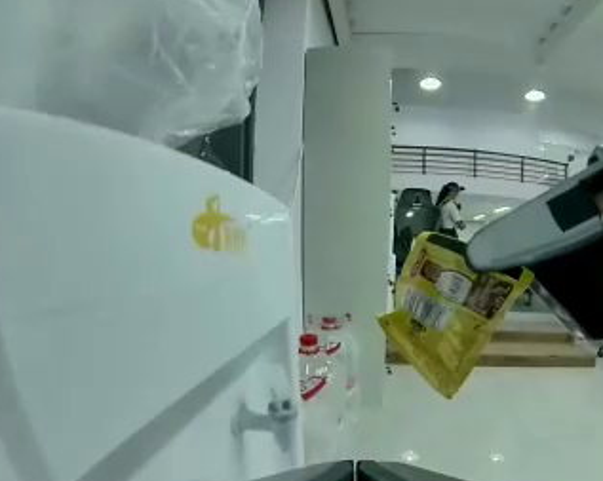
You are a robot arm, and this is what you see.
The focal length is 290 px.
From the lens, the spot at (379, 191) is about 1367 mm away.
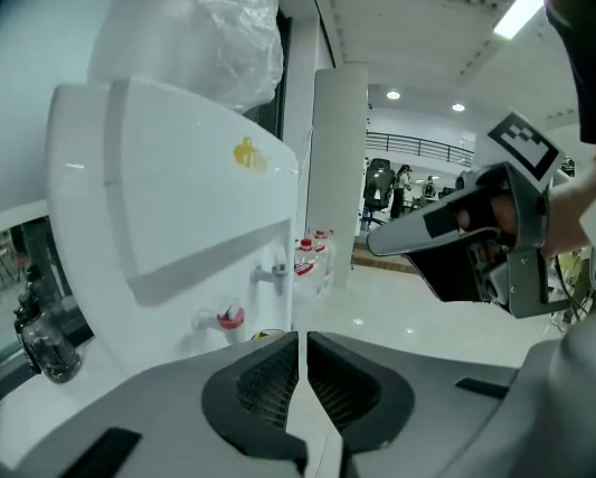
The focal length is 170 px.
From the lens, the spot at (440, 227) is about 109 mm away.
